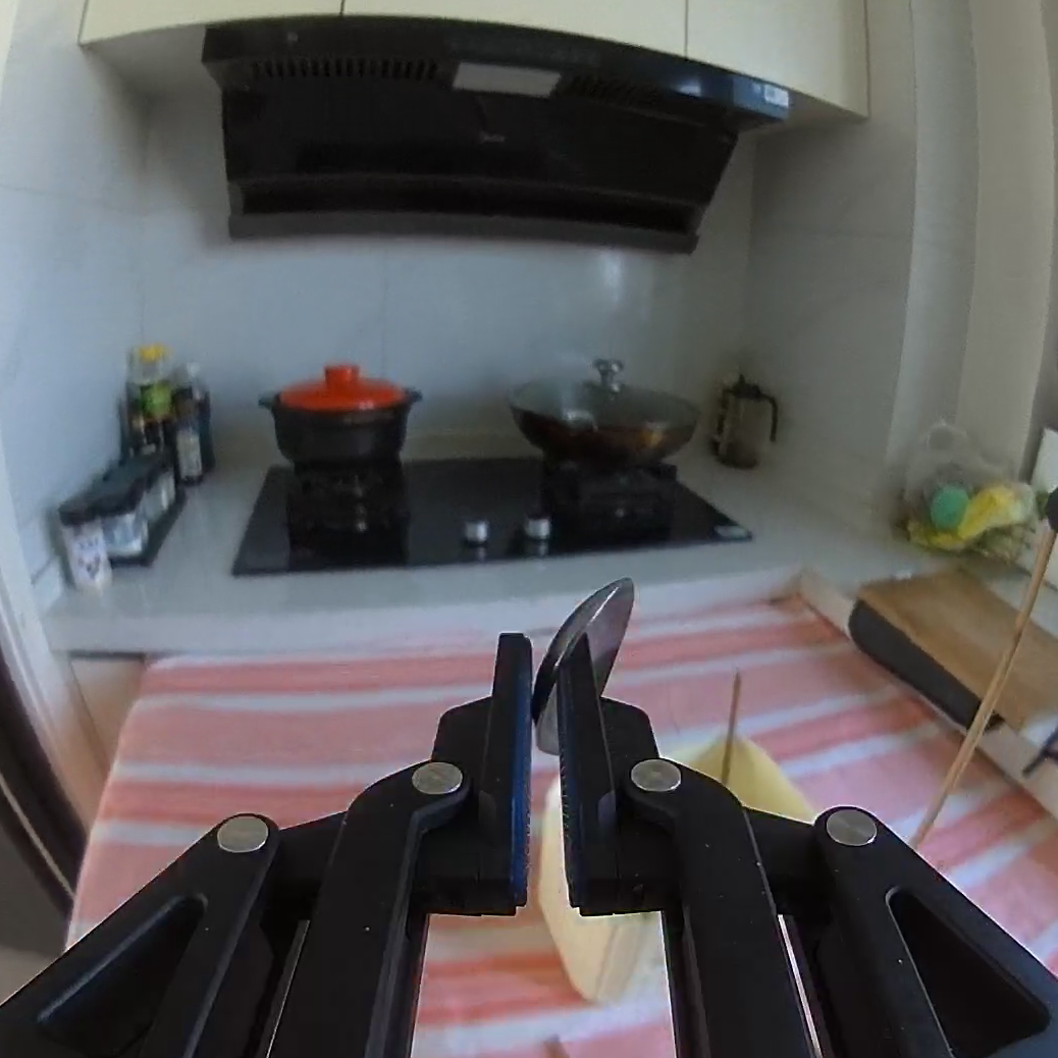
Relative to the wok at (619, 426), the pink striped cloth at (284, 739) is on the left in the image.
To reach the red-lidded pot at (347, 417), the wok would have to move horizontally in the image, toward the left.
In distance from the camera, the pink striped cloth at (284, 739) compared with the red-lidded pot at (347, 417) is closer.
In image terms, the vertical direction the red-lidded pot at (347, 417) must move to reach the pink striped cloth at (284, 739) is down.
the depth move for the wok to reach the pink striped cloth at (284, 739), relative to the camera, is closer
